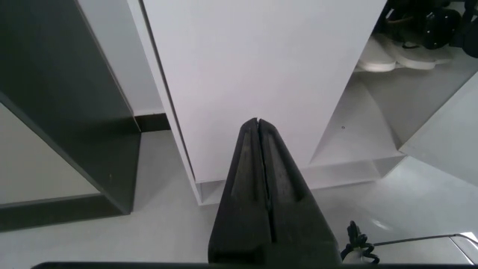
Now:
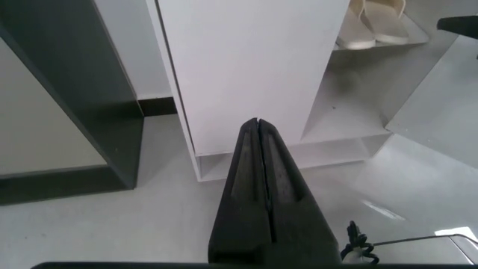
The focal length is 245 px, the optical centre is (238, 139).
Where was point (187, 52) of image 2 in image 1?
[187, 84]
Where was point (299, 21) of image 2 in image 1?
[317, 49]
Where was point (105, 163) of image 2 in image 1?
[98, 192]
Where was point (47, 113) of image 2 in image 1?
[30, 147]
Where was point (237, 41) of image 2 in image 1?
[245, 71]
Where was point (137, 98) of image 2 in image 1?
[134, 114]
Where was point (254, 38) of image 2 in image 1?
[265, 68]
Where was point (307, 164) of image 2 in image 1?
[315, 185]
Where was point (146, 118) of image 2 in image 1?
[143, 134]
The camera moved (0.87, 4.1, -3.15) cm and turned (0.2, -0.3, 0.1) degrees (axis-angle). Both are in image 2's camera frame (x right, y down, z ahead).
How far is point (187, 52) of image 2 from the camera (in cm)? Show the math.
Match in image 1: (187, 84)
Lens distortion: small
With the camera's turn undone = (187, 84) rotated by (-0.2, 0.3, -0.1) degrees = (188, 85)
Disparity in y = 85 − 52 = 33 px
Pixels from centre = 85 − 139 = -54 px
Depth = (focal length × move down − pixels from centre × move ahead) ÷ disparity = (245 × 4.1 − (-54) × (-3.15)) ÷ 33 = (1004.5 − 170.1) ÷ 33 = 834.4 ÷ 33 = 25.3 cm
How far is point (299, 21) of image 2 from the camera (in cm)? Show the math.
Match in image 1: (317, 49)
Lens distortion: small
With the camera's turn undone = (317, 49) rotated by (-0.2, 0.3, -0.1) degrees = (318, 50)
Disparity in y = 50 − 21 = 29 px
Pixels from centre = 50 − 139 = -89 px
Depth = (focal length × move down − pixels from centre × move ahead) ÷ disparity = (245 × 4.1 − (-89) × (-3.15)) ÷ 29 = (1004.5 − 280.35) ÷ 29 = 724.15 ÷ 29 = 25.0 cm
